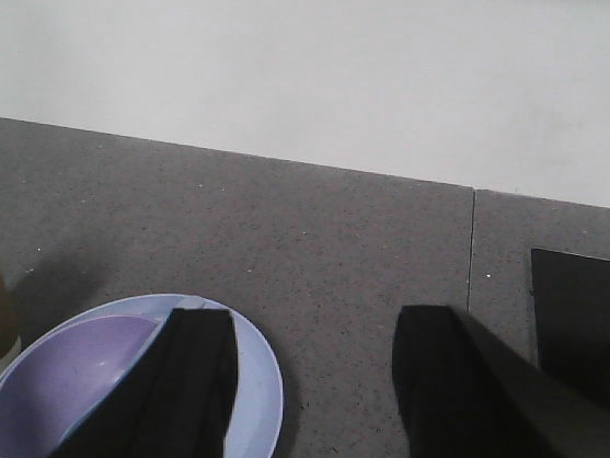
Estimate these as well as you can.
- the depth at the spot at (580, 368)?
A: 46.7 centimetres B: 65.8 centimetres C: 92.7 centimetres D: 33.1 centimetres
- A
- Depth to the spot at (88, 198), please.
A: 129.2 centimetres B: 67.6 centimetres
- B
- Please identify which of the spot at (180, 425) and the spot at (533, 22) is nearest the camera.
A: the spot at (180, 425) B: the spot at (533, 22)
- A
